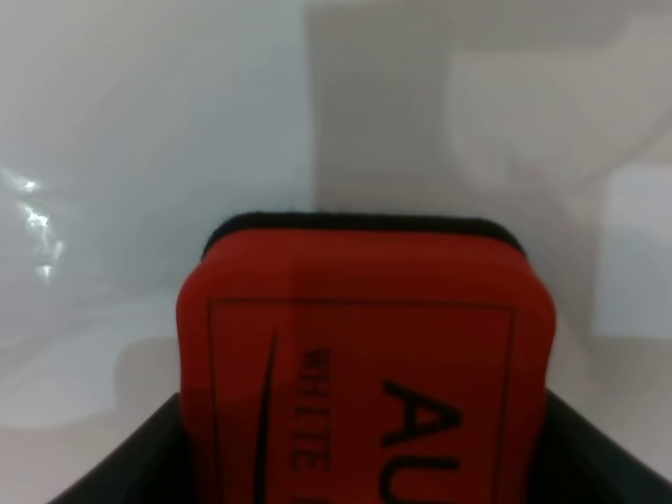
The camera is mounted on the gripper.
**Question:** I want to know how far the eraser seen at (368, 356) is from the camera. Use centimeters. Reply in plain English.
**Answer:** The eraser seen at (368, 356) sits 9.2 cm from the camera.

**Question:** Find the distance between the spot at pixel (48, 128) and the camera. Use centimeters. Reply in plain English.
**Answer:** Looking through the camera, the spot at pixel (48, 128) is about 10.0 cm away.

**Question:** In this picture, how far from the camera is the spot at pixel (101, 400), in centimeters? Reply in plain English.
**Answer:** The picture puts the spot at pixel (101, 400) at a depth of 11.6 cm.

**Question:** Distance of the spot at pixel (456, 270) from the lens, in centimeters? Reply in plain English.
**Answer:** Seen from the camera, the spot at pixel (456, 270) lies at a depth of 8.8 cm.

